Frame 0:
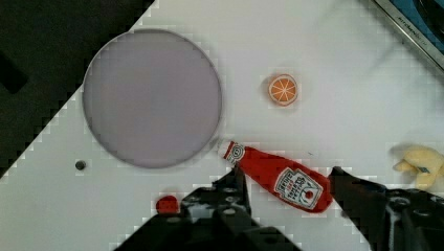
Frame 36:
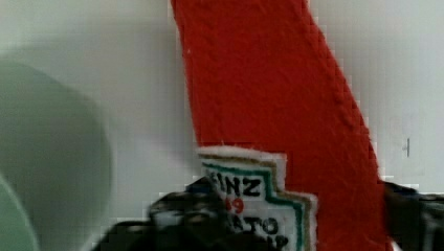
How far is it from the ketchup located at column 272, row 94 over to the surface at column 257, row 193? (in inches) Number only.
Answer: 1.7
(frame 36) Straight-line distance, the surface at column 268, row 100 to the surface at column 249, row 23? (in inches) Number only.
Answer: 1.4
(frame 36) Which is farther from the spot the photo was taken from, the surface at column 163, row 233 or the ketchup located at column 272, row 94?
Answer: ketchup located at column 272, row 94
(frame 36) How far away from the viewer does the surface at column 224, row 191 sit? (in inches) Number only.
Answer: 5.4
